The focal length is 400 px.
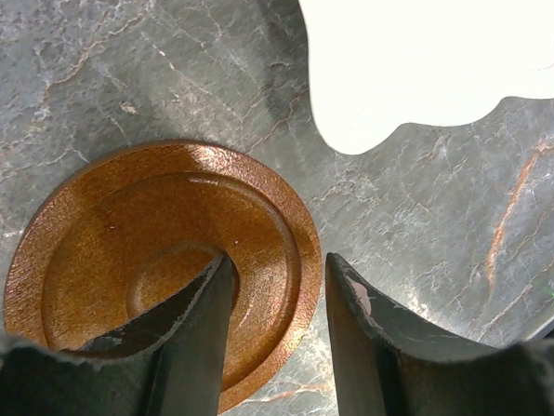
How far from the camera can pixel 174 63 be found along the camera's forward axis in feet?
0.429

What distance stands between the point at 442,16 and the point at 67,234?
0.530ft

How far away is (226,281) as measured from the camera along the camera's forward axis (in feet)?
0.437

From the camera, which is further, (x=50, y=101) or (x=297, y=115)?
(x=297, y=115)

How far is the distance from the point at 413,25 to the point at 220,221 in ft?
0.346

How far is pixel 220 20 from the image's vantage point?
0.133 meters

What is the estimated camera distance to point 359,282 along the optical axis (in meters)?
0.113

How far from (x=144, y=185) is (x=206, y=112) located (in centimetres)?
3.3

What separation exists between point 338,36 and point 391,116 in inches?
1.39

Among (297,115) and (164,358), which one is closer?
(164,358)

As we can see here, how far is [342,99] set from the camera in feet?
0.441

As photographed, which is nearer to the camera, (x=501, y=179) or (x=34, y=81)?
(x=34, y=81)

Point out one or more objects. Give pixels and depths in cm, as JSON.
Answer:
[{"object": "brown saucer", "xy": [161, 259], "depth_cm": 14.2}, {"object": "white three-tier stand", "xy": [457, 54], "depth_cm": 16.5}]

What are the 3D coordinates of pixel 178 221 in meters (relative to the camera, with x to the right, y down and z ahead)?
(-0.034, 0.005, 0.141)

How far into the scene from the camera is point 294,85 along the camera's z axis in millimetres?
149

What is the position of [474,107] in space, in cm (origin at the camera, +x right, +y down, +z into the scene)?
(8.2, -4.1, 16.5)

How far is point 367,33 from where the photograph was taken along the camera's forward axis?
14.3 centimetres

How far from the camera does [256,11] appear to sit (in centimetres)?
13.7
